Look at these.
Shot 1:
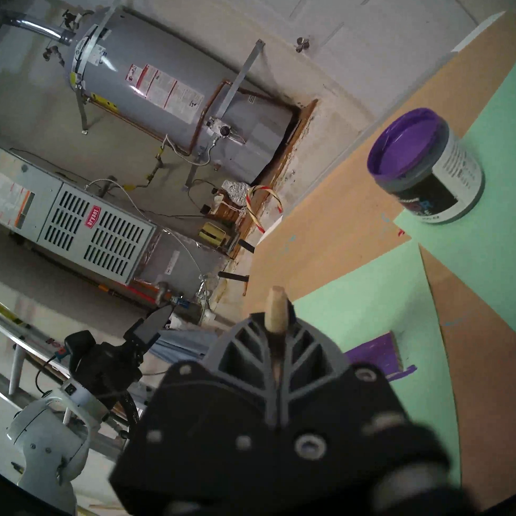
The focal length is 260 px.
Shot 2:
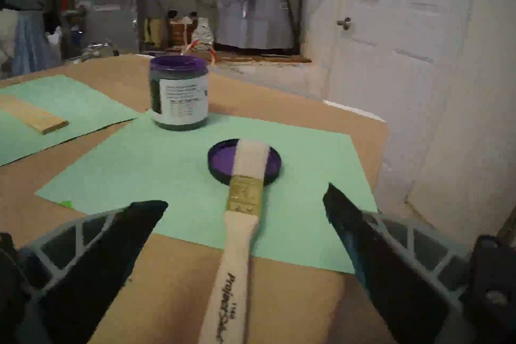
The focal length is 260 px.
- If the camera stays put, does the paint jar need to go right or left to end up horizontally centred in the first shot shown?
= left
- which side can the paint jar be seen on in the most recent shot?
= left
